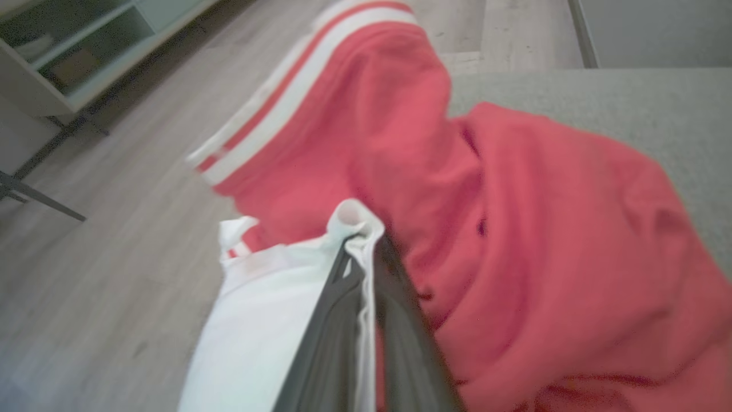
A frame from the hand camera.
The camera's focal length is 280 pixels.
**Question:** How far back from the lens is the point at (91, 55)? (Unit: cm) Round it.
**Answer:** 129 cm

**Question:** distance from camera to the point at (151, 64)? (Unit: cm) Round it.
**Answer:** 174 cm

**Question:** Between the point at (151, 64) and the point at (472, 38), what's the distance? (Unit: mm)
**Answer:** 1942 mm

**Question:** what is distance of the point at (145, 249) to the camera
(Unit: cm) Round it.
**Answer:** 78 cm

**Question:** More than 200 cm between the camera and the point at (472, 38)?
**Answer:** nope

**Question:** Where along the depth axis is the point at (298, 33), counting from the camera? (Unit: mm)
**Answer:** 1498 mm

